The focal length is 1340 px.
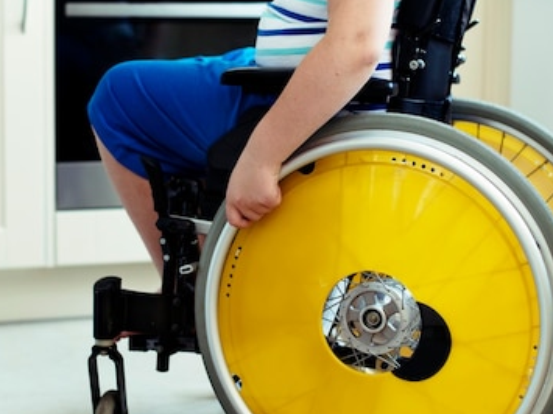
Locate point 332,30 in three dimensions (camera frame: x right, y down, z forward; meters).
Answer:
(0.07, -0.21, 1.57)

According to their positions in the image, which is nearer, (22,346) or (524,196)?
(524,196)

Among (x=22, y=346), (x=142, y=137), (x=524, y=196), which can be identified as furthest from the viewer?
(x=22, y=346)

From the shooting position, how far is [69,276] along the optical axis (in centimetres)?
284

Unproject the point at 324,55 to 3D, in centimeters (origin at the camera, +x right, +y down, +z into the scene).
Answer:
(6, -18, 158)

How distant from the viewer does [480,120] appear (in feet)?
6.55

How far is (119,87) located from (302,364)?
0.50m

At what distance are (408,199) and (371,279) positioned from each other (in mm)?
114

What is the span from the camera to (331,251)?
1.67 m

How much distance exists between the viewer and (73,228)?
9.04 feet

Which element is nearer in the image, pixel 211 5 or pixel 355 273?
pixel 355 273

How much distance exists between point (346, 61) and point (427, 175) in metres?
0.17

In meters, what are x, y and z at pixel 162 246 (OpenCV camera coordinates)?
(-0.16, 0.06, 1.89)

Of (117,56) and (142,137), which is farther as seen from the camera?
(117,56)

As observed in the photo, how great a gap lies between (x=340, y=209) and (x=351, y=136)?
93mm

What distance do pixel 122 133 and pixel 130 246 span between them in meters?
0.89

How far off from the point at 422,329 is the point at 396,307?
0.04 meters

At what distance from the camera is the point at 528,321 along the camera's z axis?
1.59 m

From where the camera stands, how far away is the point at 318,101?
5.26 ft

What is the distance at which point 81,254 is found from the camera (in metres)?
2.77

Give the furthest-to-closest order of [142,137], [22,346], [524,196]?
1. [22,346]
2. [142,137]
3. [524,196]

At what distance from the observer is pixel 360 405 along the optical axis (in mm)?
1686

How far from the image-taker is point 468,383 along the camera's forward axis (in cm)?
163
